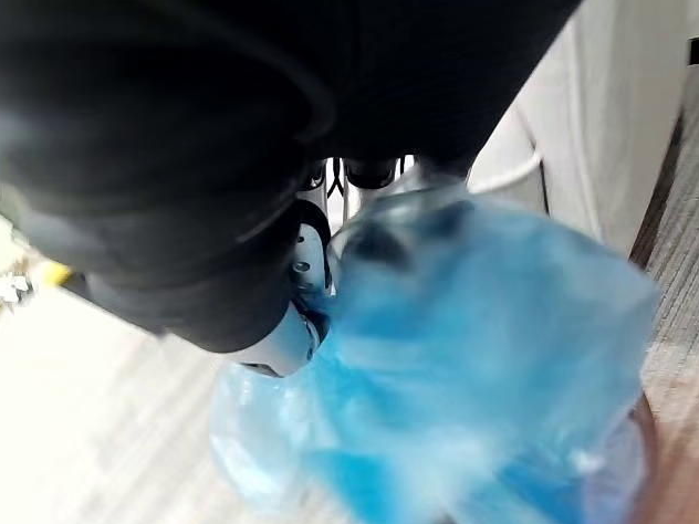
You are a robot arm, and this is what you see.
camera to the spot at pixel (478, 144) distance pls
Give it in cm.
7.9 cm
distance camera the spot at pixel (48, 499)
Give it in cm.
94.0 cm
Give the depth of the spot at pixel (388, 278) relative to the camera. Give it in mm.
118 mm
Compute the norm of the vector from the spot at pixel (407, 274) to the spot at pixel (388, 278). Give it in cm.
0.7 cm
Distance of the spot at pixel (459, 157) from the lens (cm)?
8.1 cm
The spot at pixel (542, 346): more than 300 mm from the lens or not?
no
